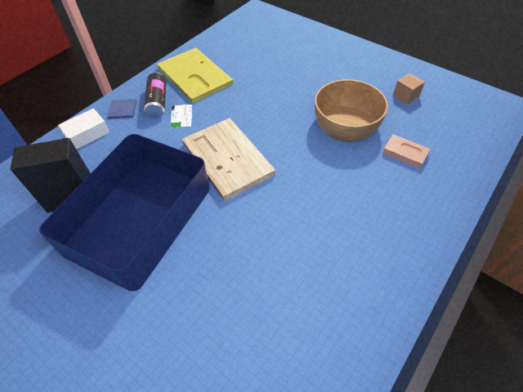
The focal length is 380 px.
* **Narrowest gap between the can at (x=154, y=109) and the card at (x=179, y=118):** 20 millimeters
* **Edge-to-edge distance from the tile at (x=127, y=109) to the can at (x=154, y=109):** 35 millimeters
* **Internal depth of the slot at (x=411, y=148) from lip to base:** 4 millimeters
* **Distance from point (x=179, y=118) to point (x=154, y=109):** 66 millimeters
